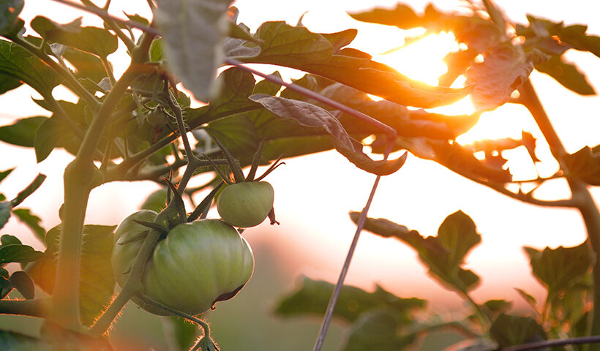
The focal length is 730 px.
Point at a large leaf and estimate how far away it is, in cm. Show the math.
Position in the image: (346, 66)
Endpoints: (238, 44), (454, 101)
Size in pixels = √((454 - 238)² + (101 - 44)²) = 223 px
Real size ≈ 13.0 cm
Depth = focal length · real size / size in pixels = 730 · 13.0 / 223 = 42.6 cm
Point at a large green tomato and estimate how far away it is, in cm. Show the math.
Position in the image: (186, 262)
Endpoints: (113, 257), (252, 270)
Size in pixels = √((252 - 113)² + (270 - 257)²) = 140 px
Real size ≈ 8.4 cm
Depth = focal length · real size / size in pixels = 730 · 8.4 / 140 = 43.8 cm
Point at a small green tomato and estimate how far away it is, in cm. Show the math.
Position in the image: (246, 203)
Endpoints: (218, 211), (274, 193)
Size in pixels = √((274 - 218)² + (211 - 193)²) = 59 px
Real size ≈ 3.6 cm
Depth = focal length · real size / size in pixels = 730 · 3.6 / 59 = 44.5 cm
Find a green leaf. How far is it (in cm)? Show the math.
Position in the image: (329, 127)
Endpoints: (253, 95), (395, 171)
Size in pixels = √((395 - 253)² + (171 - 95)²) = 161 px
Real size ≈ 9.2 cm
Depth = focal length · real size / size in pixels = 730 · 9.2 / 161 = 41.7 cm
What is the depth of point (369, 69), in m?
0.421
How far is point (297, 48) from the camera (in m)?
0.427
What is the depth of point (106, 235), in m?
0.515
